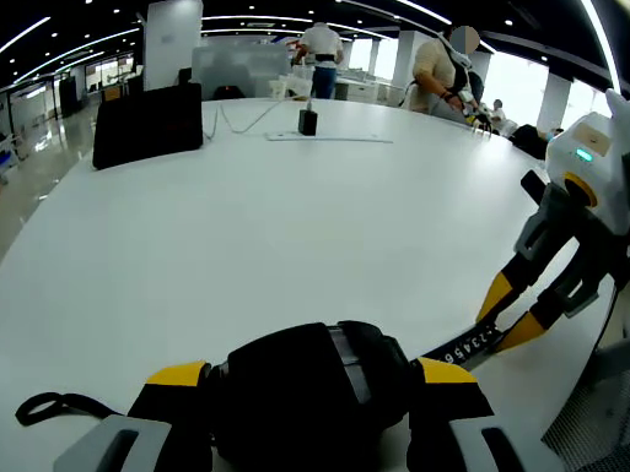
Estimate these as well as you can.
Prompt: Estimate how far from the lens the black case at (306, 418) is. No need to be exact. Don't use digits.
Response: sixty-three millimetres

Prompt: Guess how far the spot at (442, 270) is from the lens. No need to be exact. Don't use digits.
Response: two hundred forty-eight millimetres

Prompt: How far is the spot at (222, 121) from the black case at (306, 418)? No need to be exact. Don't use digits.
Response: seven hundred two millimetres

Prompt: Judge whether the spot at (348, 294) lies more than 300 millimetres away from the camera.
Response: no

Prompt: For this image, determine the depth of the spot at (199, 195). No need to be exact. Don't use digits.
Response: three hundred twelve millimetres

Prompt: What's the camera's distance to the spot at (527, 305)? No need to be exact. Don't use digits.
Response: two hundred twelve millimetres

